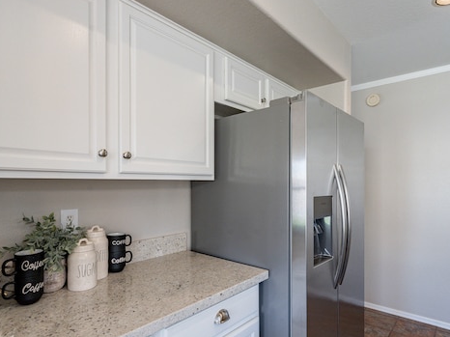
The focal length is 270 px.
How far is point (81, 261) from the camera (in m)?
1.080
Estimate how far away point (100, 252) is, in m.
1.210
